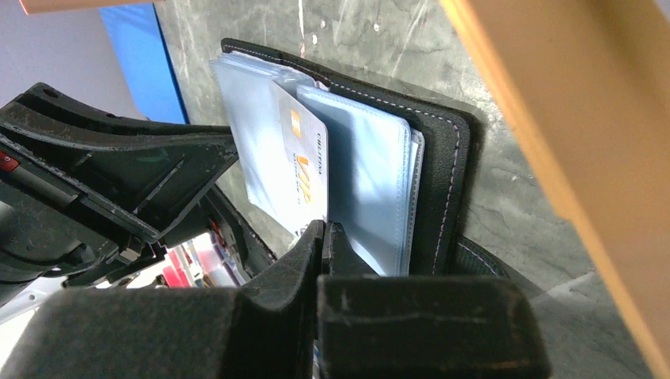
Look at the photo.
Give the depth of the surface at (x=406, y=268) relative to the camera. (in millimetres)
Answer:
~128 mm
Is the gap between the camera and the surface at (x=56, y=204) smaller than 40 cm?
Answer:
Yes
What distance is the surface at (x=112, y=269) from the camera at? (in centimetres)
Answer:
~32.7 cm
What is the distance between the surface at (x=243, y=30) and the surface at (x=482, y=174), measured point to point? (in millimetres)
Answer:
~148 mm
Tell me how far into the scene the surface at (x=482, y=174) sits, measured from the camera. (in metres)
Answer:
~0.096 m
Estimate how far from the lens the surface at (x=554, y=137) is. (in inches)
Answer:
~1.4 in
